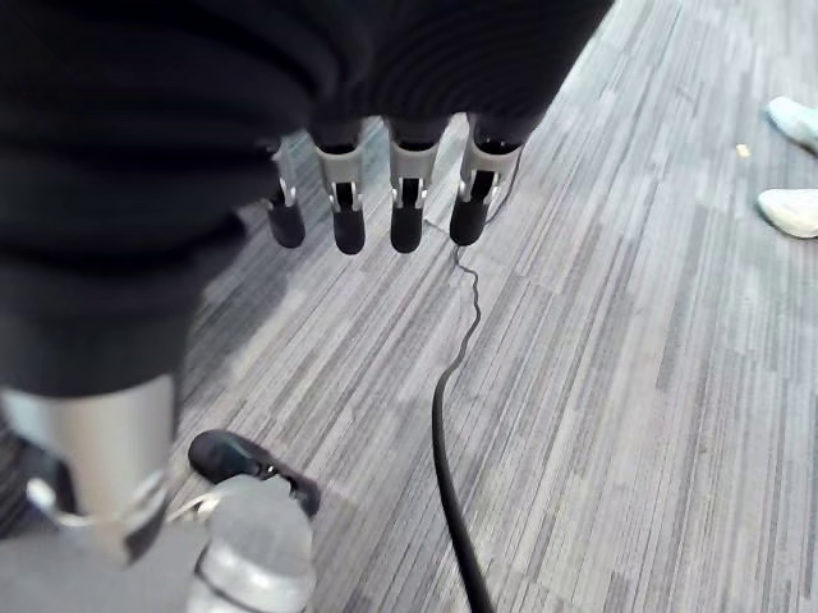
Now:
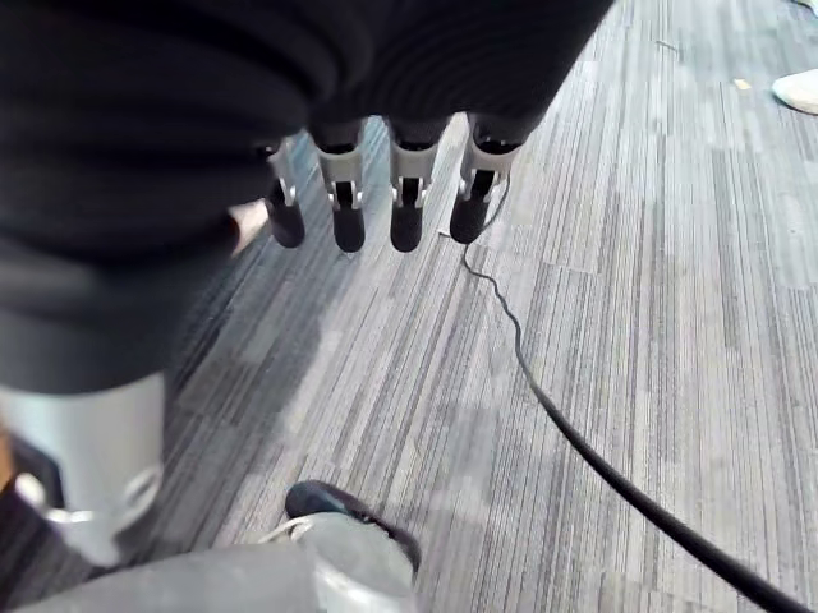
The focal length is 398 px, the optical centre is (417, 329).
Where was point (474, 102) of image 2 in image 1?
on the gripper
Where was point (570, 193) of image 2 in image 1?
on the gripper
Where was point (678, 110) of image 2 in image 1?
on the gripper
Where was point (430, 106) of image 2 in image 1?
on the gripper
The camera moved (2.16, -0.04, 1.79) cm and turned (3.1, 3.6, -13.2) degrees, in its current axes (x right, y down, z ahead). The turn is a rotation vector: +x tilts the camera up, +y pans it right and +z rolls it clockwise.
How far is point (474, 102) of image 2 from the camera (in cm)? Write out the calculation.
Same point in image 1: it moves with the camera, so can't triangulate
Depth ~ 7.4 cm
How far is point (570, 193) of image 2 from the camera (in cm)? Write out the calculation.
Same point in image 1: it moves with the camera, so can't triangulate
Depth ~ 6.7 cm
